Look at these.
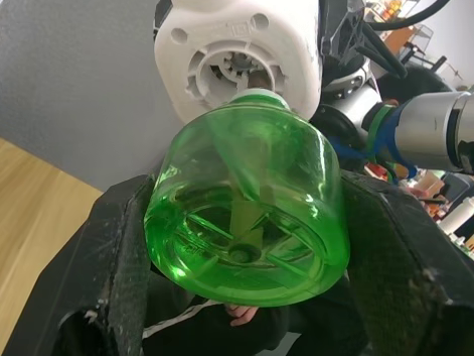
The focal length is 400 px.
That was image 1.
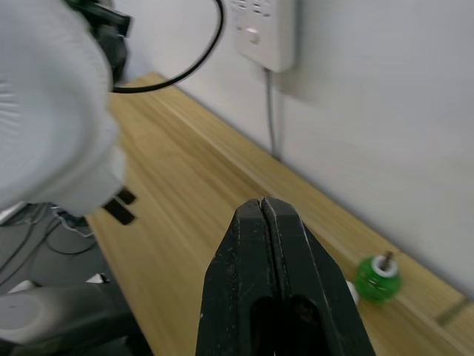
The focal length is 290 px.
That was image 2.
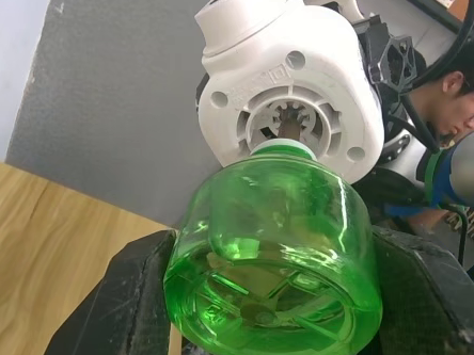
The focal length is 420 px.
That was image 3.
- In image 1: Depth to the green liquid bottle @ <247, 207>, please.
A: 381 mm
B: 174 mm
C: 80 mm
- C: 80 mm
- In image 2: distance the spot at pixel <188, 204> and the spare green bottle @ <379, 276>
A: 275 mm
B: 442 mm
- A: 275 mm
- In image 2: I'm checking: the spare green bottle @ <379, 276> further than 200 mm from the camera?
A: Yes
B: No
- A: Yes
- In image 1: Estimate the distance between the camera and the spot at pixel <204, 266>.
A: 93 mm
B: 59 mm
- A: 93 mm
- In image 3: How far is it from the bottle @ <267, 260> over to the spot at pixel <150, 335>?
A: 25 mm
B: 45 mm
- A: 25 mm
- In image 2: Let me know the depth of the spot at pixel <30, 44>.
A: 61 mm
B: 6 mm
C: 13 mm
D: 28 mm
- A: 61 mm
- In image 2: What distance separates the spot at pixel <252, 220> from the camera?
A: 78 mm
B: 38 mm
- A: 78 mm
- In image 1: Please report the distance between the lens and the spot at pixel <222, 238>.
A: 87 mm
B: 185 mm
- A: 87 mm
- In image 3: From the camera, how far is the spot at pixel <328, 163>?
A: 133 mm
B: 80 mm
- A: 133 mm
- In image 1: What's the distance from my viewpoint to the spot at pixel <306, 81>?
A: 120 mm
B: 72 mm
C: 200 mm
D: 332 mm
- A: 120 mm
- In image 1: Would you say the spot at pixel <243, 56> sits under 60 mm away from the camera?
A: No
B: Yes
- A: No
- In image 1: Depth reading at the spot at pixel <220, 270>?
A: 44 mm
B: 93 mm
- B: 93 mm
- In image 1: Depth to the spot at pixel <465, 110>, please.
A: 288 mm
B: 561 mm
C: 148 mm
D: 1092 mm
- A: 288 mm
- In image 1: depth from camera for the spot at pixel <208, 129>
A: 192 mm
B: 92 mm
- B: 92 mm
